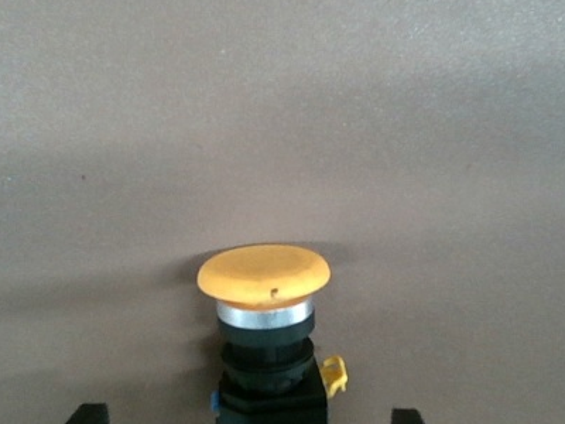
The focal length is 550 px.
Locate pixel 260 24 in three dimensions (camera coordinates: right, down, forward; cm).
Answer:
(-0.6, -5.5, 16.4)

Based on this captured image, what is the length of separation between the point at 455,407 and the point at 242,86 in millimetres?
135

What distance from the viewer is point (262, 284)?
14.9 cm

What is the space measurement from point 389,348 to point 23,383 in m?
0.123

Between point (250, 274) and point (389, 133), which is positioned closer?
point (250, 274)

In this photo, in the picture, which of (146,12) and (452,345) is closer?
(146,12)

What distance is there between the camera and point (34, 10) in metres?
0.157

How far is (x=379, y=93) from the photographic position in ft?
0.563

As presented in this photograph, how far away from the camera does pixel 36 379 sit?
6.97 inches

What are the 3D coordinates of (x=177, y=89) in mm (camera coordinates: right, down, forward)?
(-31, -36, 165)

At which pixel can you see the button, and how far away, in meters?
(266, 359), 0.158 meters

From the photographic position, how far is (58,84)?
161mm

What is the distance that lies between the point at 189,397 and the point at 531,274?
12.5 cm

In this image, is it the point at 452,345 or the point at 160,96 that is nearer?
the point at 160,96

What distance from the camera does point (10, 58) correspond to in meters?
0.159

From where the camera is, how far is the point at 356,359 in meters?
0.189

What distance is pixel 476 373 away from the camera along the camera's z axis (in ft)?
0.634

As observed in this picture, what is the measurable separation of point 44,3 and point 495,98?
138 mm
